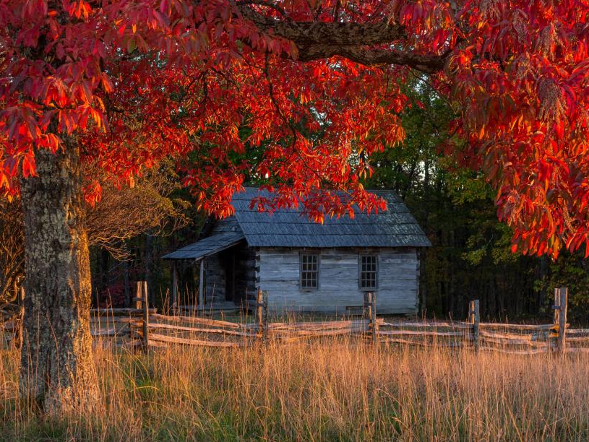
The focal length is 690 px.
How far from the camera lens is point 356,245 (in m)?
24.8

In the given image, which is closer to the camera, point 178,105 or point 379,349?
point 178,105

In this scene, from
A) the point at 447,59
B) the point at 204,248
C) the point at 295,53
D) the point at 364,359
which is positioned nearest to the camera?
the point at 447,59

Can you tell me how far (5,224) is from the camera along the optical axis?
11292 millimetres

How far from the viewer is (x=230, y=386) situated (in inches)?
325

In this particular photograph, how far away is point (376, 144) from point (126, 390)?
4532mm

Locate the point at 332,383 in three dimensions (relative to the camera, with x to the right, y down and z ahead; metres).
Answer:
(0.42, 1.79, 7.63)

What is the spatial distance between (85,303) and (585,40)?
5135 millimetres

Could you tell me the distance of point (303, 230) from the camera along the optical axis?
2453 cm

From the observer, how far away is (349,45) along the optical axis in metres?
6.44

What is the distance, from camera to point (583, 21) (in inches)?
180

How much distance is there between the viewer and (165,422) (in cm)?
662

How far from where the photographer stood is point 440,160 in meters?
28.3

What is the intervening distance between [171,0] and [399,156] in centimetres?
2610

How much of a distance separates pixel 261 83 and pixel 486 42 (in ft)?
18.5

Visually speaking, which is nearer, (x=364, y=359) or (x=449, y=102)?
(x=449, y=102)

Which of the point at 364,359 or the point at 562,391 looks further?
the point at 364,359

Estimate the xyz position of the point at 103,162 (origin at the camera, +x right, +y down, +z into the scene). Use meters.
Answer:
(-2.63, -0.80, 9.53)

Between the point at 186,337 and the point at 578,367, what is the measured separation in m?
7.04

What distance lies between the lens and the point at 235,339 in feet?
43.1

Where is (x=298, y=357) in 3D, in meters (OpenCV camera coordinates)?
(0.05, 2.00, 10.18)

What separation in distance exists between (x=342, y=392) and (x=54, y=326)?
2994mm

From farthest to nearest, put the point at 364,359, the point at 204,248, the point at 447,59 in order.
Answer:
1. the point at 204,248
2. the point at 364,359
3. the point at 447,59
